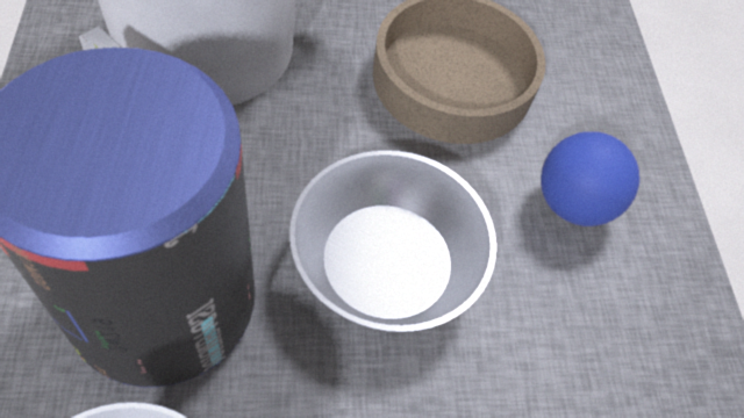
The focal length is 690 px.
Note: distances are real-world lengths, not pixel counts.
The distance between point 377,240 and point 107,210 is 14 centimetres.
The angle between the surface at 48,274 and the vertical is 0 deg.
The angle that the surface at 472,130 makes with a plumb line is 1 deg.
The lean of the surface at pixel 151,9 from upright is 1 deg.
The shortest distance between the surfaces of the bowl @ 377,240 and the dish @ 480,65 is 3 centimetres.
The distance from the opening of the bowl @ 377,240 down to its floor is 2 centimetres.
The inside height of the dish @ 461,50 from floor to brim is 2 centimetres.
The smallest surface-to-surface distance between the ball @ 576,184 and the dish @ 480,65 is 3 centimetres.
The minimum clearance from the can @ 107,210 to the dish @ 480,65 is 11 centimetres.
